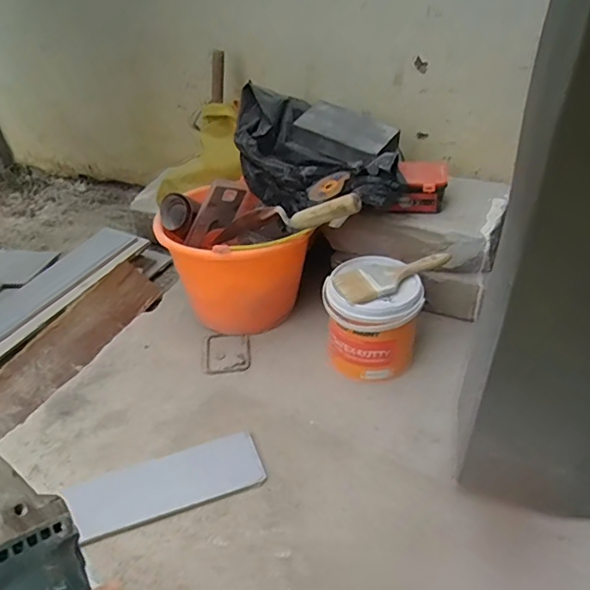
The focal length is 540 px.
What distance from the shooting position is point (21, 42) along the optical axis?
142.1 centimetres

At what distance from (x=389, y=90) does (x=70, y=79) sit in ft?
2.880

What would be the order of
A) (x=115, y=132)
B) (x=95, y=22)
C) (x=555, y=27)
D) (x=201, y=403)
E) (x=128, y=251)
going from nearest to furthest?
(x=555, y=27) < (x=201, y=403) < (x=128, y=251) < (x=95, y=22) < (x=115, y=132)

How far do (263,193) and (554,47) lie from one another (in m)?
0.574

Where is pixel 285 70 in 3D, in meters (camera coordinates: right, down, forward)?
(-0.019, -0.483, 1.154)

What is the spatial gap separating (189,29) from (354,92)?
1.366 feet

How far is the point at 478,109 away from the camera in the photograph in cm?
101.8

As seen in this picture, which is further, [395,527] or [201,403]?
[201,403]

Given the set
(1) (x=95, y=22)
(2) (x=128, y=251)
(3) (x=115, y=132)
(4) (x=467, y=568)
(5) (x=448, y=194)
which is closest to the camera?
(4) (x=467, y=568)

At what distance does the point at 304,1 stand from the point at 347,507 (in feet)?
3.048

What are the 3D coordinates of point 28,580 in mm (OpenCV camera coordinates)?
(-144, 155, 290)

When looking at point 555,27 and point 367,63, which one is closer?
point 555,27

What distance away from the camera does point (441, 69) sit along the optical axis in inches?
39.82

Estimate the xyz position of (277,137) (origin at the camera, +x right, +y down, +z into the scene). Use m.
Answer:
(-0.035, -0.313, 1.061)

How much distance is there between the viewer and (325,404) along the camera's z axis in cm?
90.4

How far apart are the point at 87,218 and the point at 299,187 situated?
0.823m

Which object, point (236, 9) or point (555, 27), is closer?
point (555, 27)

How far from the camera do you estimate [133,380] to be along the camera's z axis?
3.169 ft

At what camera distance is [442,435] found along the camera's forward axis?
0.844 metres

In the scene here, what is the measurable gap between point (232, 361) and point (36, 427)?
342 mm

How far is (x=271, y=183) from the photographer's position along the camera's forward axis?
101.7cm

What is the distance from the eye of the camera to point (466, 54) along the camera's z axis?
37.63 inches

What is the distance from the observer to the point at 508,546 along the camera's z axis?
694mm
